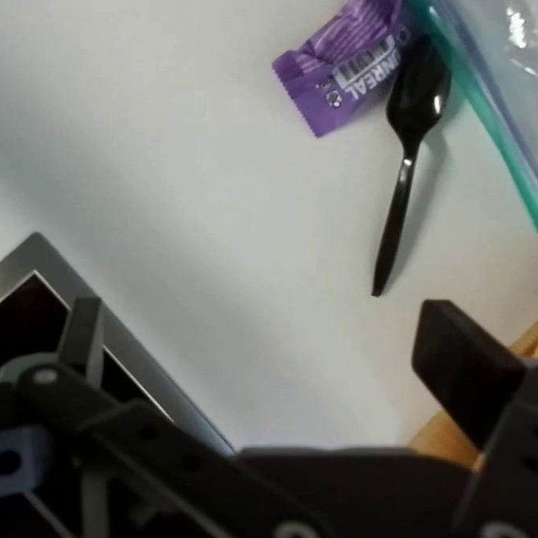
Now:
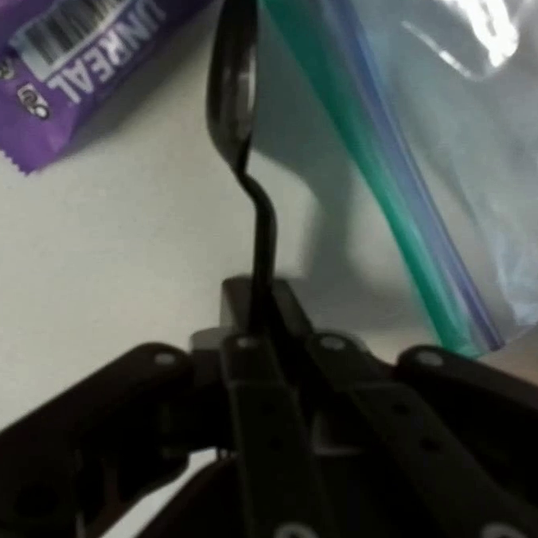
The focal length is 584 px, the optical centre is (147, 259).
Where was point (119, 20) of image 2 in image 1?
[383, 60]
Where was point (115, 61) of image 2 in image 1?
[378, 79]
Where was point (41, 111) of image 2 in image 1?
[337, 103]
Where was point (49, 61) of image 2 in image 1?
[347, 79]
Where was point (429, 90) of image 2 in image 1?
[527, 91]
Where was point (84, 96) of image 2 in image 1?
[360, 96]
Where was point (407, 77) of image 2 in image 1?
[517, 85]
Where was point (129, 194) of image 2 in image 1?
[366, 148]
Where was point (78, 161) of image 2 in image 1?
[342, 131]
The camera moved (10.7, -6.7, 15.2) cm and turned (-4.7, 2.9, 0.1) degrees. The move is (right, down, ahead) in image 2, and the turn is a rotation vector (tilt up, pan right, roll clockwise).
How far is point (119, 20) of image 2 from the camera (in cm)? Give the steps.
Same point in image 1: (383, 60)
Lens distortion: small
With the camera's turn undone = (383, 60) rotated by (4.7, -2.9, -0.1) degrees = (356, 9)
Disparity in x = 356 - 119 = 237 px
Pixels from centre = 356 - 147 = 209 px
Depth = (focal length · move right - pixels from centre · move ahead) / disparity = (584 · 10.7 - 209 · 15.2) / 237 = (6248.8 - 3176.8) / 237 = 3072 / 237 = 13.0 cm
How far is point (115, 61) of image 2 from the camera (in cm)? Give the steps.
Same point in image 1: (378, 79)
Lens distortion: small
With the camera's turn undone = (378, 79) rotated by (4.7, -2.9, -0.1) degrees = (350, 29)
Disparity in x = 350 - 115 = 235 px
Pixels from centre = 350 - 147 = 203 px
Depth = (focal length · move right - pixels from centre · move ahead) / disparity = (584 · 10.7 - 203 · 15.2) / 235 = (6248.8 - 3085.6) / 235 = 3163.2 / 235 = 13.5 cm
